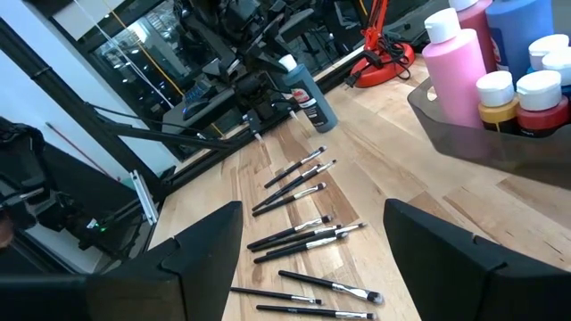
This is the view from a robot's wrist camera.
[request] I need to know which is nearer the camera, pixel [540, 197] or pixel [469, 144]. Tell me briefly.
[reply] Pixel [540, 197], by the look of it.
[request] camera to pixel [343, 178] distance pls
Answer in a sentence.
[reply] Pixel [343, 178] sits about 0.441 meters away.
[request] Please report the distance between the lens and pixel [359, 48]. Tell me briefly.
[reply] 0.854 meters or so.
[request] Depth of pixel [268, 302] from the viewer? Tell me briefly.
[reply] 0.336 meters or so.
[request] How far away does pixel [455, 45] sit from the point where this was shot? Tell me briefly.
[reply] 0.269 meters from the camera.
